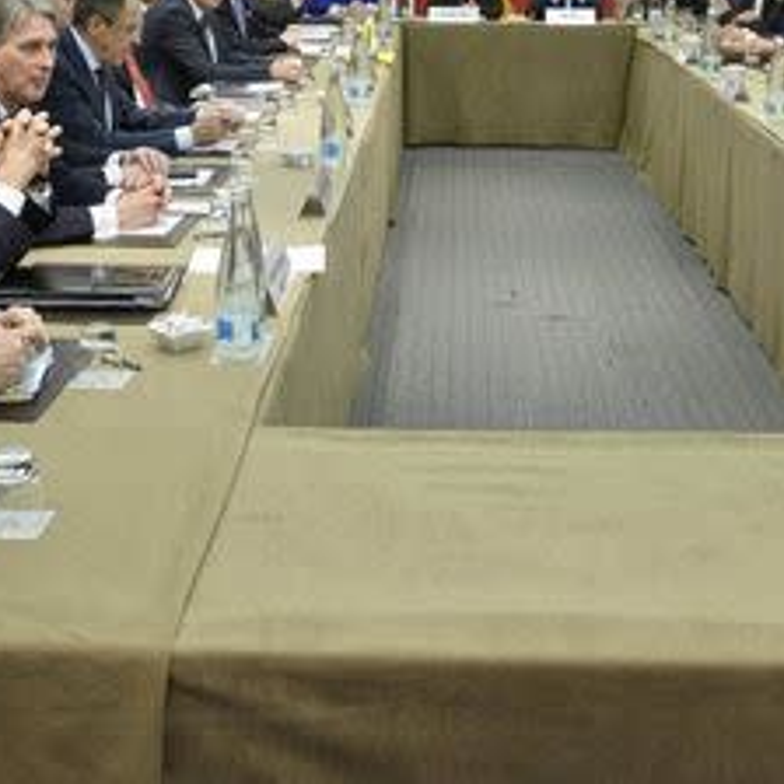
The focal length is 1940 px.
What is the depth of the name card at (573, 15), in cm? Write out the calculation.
Opposite edges: (544, 16), (597, 16)
Physical span: about 30.2 cm
Span in the image = 597 - 544 = 53 px
Depth = focal length * physical span / span in the image = 1940 * 30.2 / 53 = 1105.4 cm
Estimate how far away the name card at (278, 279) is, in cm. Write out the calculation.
Opposite edges: (274, 244), (275, 314)
Physical span: about 12.2 cm
Span in the image = sqrt((275 - 274)^2 + (314 - 244)^2) = 70 px
Depth = focal length * physical span / span in the image = 1940 * 12.2 / 70 = 338.1 cm
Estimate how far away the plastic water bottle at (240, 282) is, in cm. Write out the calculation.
Opposite edges: (241, 185), (241, 358)
Physical span: about 27.1 cm
Span in the image = 358 - 185 = 173 px
Depth = focal length * physical span / span in the image = 1940 * 27.1 / 173 = 303.9 cm
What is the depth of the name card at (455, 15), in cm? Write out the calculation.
Opposite edges: (426, 17), (483, 17)
Physical span: about 33.2 cm
Span in the image = 483 - 426 = 57 px
Depth = focal length * physical span / span in the image = 1940 * 33.2 / 57 = 1130.0 cm
